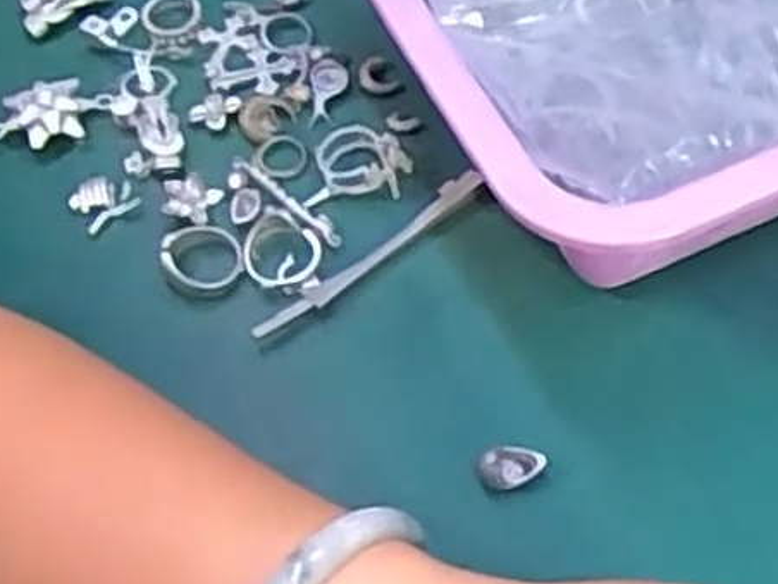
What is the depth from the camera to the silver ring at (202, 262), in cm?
38.6
